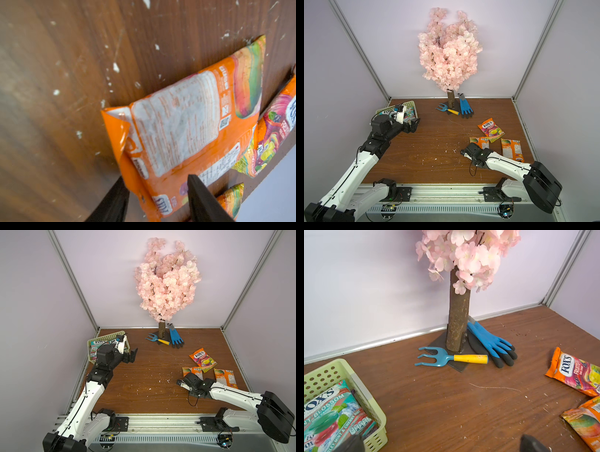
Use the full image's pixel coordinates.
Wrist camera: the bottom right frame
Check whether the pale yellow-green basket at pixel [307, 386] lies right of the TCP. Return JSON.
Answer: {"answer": false}
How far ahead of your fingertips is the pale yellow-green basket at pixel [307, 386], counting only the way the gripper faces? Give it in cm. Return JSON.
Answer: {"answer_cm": 21.7}
